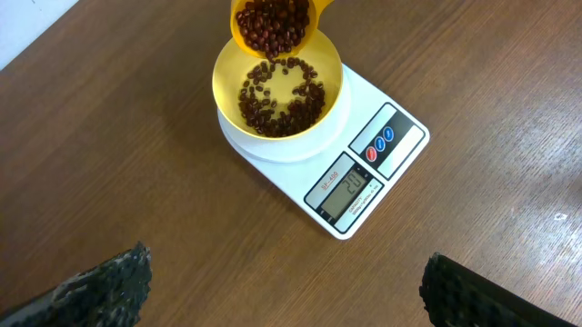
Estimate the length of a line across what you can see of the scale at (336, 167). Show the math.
Real span ≈ 15.1 cm
Opposite edges: (275, 184), (366, 81)
Apparent span = √((366 - 275)² + (184 - 81)²) = 137 px
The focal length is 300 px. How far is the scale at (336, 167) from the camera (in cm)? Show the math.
Depth = focal length × real span / apparent span = 300 × 15.1 / 137 = 33.1 cm
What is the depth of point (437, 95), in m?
0.341
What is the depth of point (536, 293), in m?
0.288
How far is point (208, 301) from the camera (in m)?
0.309
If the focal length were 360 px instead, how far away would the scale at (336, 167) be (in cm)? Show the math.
Depth = focal length × real span / apparent span = 360 × 15.1 / 137 = 39.7 cm
